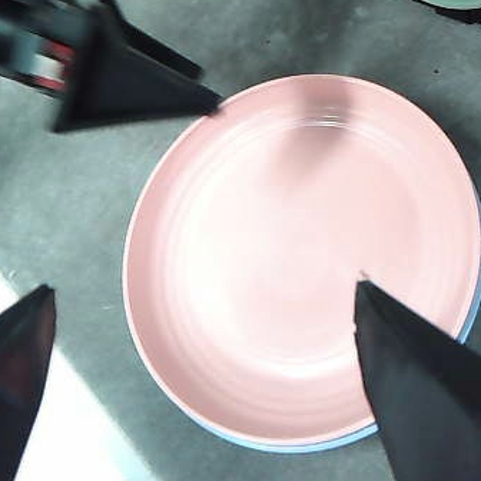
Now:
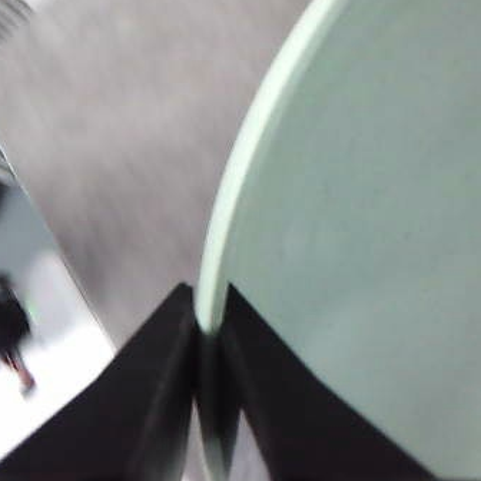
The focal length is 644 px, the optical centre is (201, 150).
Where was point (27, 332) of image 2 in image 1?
out of view
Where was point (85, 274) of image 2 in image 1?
out of view
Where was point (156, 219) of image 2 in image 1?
[24, 128]
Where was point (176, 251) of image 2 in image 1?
[44, 149]
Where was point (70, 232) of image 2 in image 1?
out of view
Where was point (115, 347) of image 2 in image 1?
out of view
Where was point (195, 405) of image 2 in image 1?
on the gripper
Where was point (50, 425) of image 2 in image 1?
on the gripper
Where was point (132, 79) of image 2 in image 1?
out of view
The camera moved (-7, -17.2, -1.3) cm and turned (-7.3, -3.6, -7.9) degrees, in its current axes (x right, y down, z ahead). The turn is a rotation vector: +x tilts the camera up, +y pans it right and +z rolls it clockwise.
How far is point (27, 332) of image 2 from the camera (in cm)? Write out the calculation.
In image 1: out of view, so can't triangulate
Depth by eye ~ 59.3 cm
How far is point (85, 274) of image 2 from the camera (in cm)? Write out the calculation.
In image 1: out of view, so can't triangulate
Depth by eye ~ 58.9 cm
